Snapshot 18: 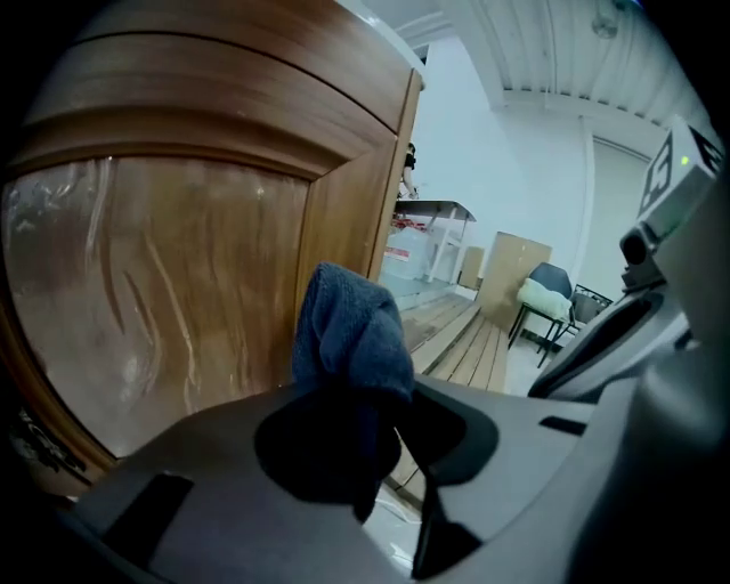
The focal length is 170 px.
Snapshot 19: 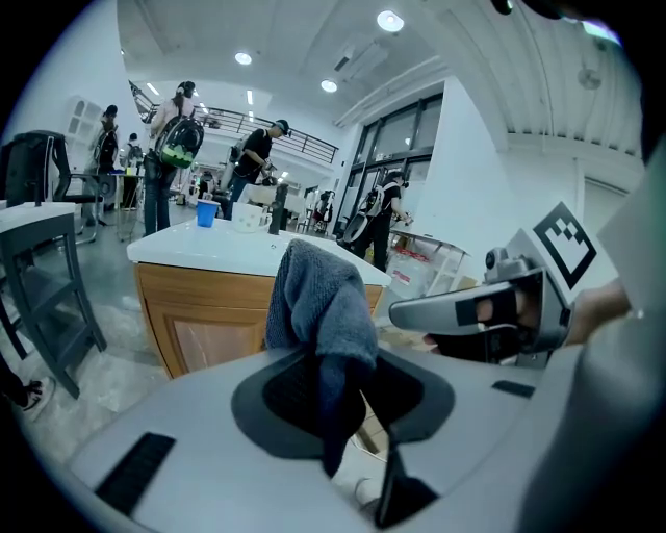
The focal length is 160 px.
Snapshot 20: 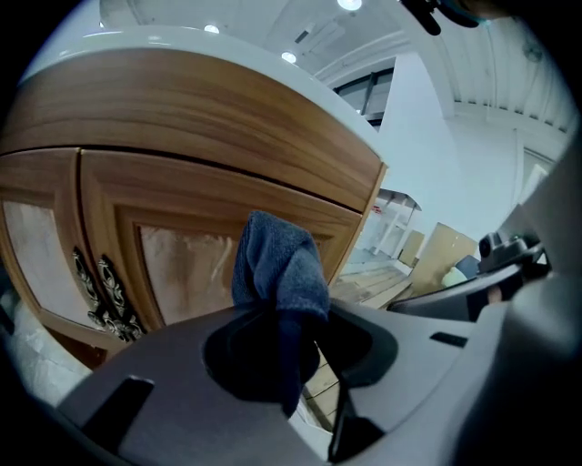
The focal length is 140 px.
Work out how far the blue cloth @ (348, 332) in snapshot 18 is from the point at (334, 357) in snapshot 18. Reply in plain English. distance from the blue cloth @ (348, 332) in snapshot 18 to the point at (334, 357) in snapshot 18 is roughly 14 mm
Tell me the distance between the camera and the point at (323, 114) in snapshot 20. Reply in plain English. Looking through the camera, the point at (323, 114) in snapshot 20 is about 92 mm away.
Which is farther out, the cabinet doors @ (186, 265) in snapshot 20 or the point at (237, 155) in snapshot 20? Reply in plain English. Of the cabinet doors @ (186, 265) in snapshot 20 and the point at (237, 155) in snapshot 20, the more remote from the camera is the cabinet doors @ (186, 265) in snapshot 20.
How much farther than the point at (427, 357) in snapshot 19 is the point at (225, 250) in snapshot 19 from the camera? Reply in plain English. Relative to the point at (427, 357) in snapshot 19, the point at (225, 250) in snapshot 19 is further back by 224 mm.
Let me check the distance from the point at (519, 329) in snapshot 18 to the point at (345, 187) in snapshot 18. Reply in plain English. The distance from the point at (519, 329) in snapshot 18 to the point at (345, 187) in snapshot 18 is 1843 mm.
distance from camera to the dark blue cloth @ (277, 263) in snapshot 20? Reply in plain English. Relative to the camera, the dark blue cloth @ (277, 263) in snapshot 20 sits at a depth of 80 mm.
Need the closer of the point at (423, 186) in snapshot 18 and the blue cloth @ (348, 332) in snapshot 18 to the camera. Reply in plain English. Depth-wise, of the point at (423, 186) in snapshot 18 and the blue cloth @ (348, 332) in snapshot 18, the nearer is the blue cloth @ (348, 332) in snapshot 18.
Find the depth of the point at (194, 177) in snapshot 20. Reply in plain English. The point at (194, 177) in snapshot 20 is at a depth of 74 mm.
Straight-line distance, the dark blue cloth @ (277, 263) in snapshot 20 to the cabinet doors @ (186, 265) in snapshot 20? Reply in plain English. The distance of the dark blue cloth @ (277, 263) in snapshot 20 from the cabinet doors @ (186, 265) in snapshot 20 is about 88 mm.
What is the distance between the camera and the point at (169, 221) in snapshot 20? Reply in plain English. The picture puts the point at (169, 221) in snapshot 20 at a depth of 79 mm.
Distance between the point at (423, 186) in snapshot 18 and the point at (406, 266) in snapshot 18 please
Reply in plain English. The Euclidean distance from the point at (423, 186) in snapshot 18 to the point at (406, 266) in snapshot 18 measures 1386 mm.
